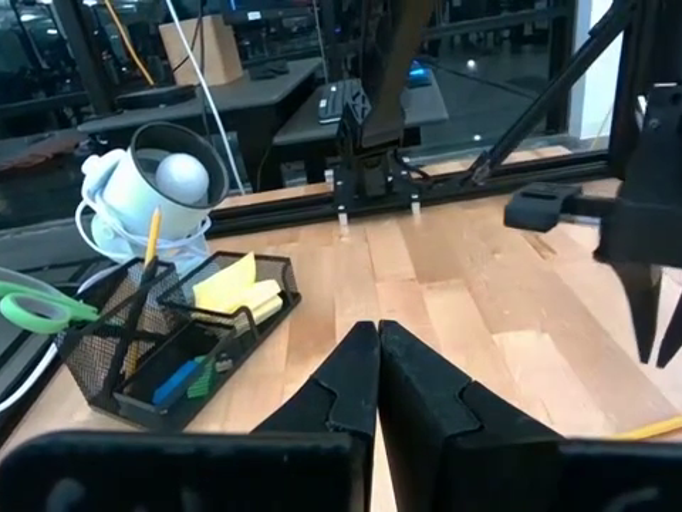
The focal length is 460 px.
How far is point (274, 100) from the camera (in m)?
0.94
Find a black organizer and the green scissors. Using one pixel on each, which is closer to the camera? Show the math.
Black organizer: pixel (151, 333), depth ≈ 40.7 cm
Green scissors: pixel (37, 307), depth ≈ 31.7 cm
Depths: 31.7 < 40.7
Closer to the camera: green scissors
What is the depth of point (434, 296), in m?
0.48
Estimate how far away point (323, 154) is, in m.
0.95
